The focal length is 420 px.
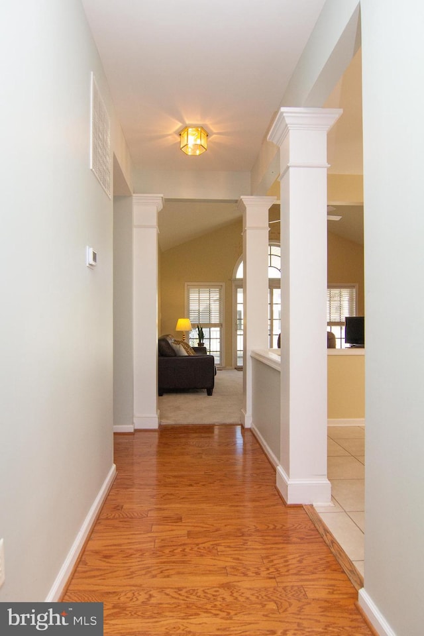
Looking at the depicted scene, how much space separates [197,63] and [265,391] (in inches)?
99.3

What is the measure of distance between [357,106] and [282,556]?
3138mm

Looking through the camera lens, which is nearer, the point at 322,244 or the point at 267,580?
the point at 267,580

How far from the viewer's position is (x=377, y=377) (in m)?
1.53

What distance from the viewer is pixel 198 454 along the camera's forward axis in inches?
141

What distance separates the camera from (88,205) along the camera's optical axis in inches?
88.7

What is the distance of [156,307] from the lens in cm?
432

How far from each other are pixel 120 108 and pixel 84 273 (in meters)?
1.66

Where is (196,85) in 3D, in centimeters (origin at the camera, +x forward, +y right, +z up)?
(288, -11, 158)

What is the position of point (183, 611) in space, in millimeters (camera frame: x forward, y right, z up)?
(1646, -112, -1141)

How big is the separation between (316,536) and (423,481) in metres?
1.23

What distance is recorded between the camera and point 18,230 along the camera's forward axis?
1.29 meters

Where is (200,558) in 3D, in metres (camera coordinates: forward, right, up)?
(2.02, -0.06, -1.14)

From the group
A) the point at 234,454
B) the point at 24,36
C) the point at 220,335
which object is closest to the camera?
the point at 24,36

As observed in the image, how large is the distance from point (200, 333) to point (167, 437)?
213 inches

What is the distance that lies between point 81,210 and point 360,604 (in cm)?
210

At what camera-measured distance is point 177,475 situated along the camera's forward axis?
3102 mm

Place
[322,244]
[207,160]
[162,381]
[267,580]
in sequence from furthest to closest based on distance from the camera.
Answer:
[162,381] → [207,160] → [322,244] → [267,580]

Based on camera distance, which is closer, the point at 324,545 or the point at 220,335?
the point at 324,545

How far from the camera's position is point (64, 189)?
1792mm

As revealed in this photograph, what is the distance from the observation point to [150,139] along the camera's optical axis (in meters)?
3.68

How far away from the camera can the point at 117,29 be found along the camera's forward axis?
7.61ft

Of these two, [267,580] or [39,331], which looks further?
[267,580]
